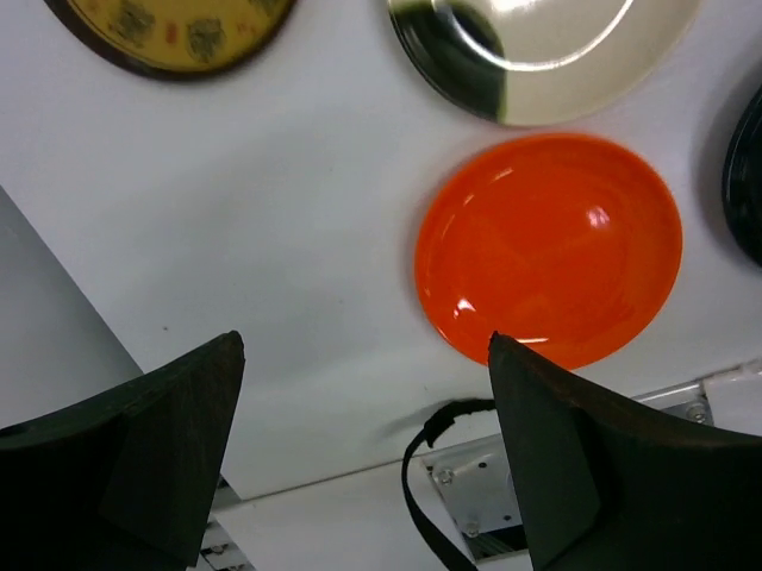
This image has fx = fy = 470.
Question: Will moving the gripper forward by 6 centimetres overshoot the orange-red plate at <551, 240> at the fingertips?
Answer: No

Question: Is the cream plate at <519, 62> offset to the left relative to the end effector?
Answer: No

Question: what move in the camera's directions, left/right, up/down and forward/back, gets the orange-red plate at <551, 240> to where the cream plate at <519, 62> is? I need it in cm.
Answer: 3.0 centimetres left, then 8.9 centimetres up, then 3.8 centimetres back

